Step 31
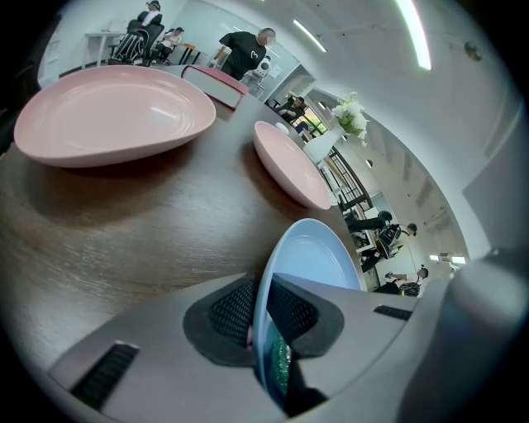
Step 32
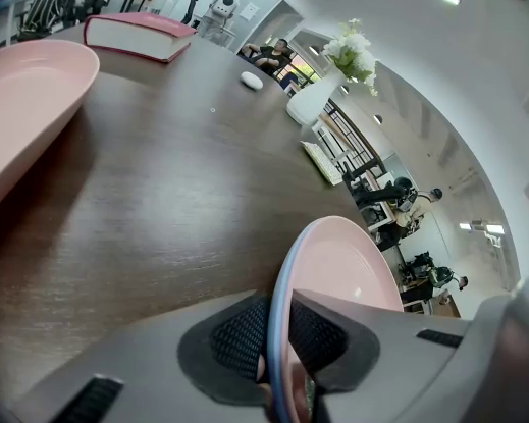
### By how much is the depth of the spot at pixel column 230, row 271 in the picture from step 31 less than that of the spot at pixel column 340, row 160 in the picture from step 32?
83.0 in

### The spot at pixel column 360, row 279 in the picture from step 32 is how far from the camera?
about 7.0 in

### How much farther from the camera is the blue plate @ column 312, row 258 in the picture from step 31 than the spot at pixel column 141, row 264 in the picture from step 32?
3.5 in

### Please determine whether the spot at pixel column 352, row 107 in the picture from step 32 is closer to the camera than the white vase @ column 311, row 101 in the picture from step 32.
nope

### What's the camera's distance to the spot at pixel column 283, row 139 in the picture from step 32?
about 11.2 in

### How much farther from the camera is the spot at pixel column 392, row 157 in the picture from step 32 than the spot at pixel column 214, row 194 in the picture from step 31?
134.6 in

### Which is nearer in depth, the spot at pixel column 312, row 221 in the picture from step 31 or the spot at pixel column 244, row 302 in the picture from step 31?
the spot at pixel column 244, row 302 in the picture from step 31

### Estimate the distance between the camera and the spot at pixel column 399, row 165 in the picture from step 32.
about 135.9 in

